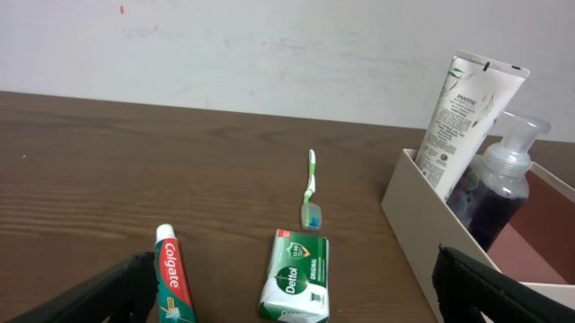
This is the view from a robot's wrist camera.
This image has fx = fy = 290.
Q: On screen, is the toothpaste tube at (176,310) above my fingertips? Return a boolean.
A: false
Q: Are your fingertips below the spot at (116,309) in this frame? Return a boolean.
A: false
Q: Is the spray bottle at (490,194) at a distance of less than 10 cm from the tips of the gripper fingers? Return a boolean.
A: false
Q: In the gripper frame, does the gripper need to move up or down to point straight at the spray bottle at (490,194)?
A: down
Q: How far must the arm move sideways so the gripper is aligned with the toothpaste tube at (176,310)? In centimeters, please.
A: 8.9 cm to the left
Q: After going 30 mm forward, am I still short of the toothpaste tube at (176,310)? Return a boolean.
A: true
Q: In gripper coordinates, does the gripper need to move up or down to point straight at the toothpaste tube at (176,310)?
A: down
